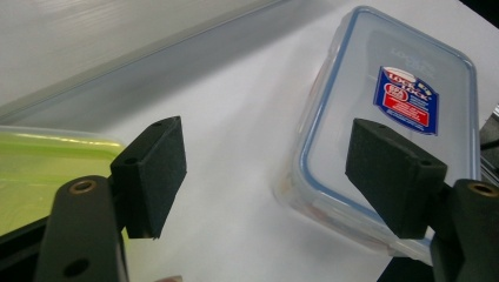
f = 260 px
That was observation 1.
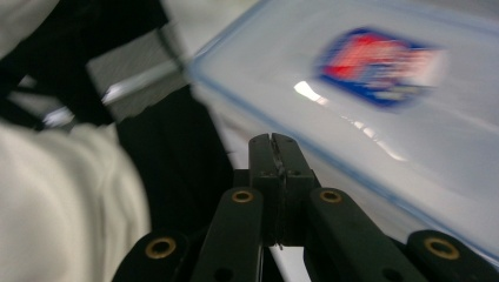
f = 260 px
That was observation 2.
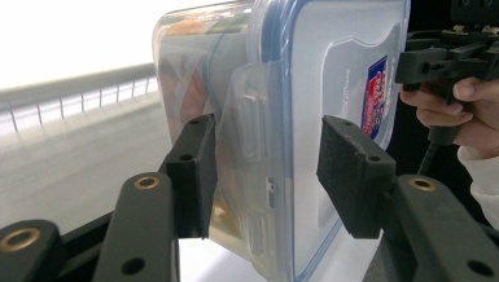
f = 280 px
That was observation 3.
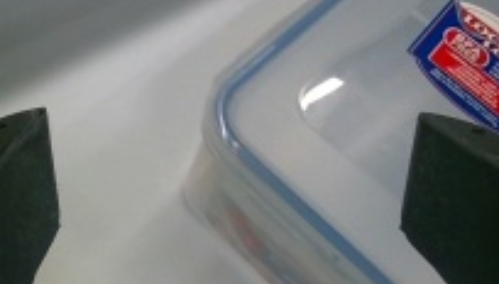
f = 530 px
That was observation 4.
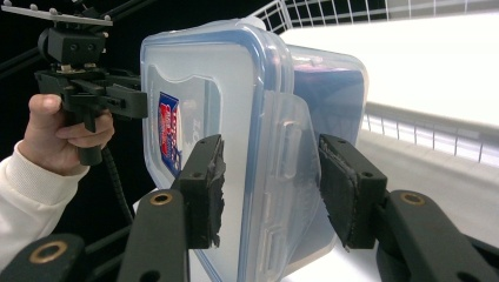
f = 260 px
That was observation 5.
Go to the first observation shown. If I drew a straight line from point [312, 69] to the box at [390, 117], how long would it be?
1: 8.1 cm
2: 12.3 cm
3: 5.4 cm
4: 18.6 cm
2
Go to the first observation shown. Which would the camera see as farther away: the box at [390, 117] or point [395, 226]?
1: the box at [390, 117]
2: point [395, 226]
1
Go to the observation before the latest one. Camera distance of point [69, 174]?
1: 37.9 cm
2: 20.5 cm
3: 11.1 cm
2
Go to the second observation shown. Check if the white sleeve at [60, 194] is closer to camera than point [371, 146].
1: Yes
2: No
2
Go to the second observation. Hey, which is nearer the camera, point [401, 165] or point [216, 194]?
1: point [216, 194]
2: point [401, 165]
2
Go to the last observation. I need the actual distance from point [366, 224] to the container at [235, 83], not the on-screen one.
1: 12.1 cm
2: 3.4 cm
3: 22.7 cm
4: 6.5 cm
4
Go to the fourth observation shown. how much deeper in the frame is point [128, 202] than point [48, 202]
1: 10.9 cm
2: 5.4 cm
1
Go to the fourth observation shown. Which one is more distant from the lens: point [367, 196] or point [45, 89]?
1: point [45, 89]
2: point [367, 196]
1
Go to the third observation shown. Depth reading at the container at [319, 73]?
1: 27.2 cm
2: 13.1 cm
2
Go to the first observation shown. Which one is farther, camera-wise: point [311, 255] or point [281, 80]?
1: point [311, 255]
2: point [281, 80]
2
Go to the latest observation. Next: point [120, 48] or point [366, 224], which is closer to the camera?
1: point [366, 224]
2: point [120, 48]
1
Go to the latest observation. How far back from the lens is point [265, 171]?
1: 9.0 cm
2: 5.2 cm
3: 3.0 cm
1
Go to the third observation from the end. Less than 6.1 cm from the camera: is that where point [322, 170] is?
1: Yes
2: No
2
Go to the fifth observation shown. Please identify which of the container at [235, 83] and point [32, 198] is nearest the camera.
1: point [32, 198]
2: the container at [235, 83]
2
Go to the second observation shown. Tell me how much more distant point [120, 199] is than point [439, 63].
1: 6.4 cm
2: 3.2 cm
1
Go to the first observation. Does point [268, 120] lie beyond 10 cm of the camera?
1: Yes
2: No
1
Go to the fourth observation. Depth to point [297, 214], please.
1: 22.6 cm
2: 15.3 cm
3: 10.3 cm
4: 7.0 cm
2
